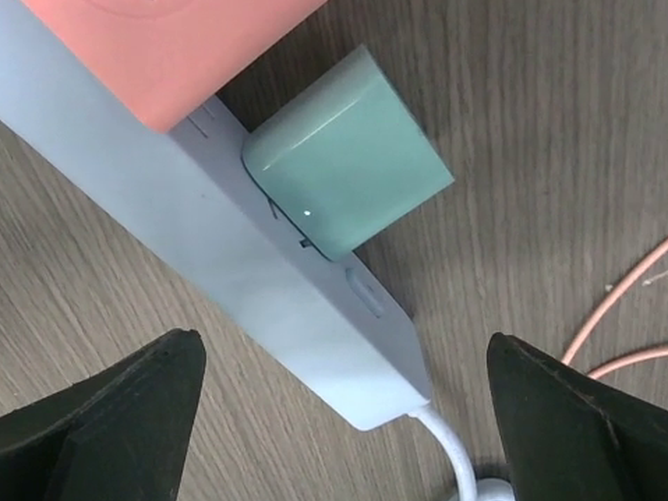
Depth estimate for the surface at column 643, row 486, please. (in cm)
Approximately 7.0 centimeters.
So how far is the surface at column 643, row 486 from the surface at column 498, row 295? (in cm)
Approximately 13.1 centimeters.
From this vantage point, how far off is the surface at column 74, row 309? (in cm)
Approximately 20.1 centimeters.
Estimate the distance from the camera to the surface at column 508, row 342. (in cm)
Approximately 13.5 centimeters.
